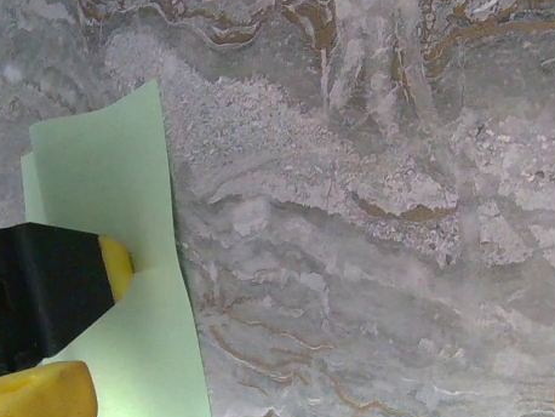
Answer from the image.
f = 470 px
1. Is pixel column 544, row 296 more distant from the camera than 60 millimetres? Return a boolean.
true
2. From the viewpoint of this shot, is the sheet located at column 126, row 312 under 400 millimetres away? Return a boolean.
true
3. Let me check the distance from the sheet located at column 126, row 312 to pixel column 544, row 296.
226 millimetres
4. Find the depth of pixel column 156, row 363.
263 millimetres
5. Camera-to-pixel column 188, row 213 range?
240 millimetres
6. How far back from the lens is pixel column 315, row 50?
182 millimetres
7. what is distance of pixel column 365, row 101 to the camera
168 millimetres
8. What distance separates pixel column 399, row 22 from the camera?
158 millimetres
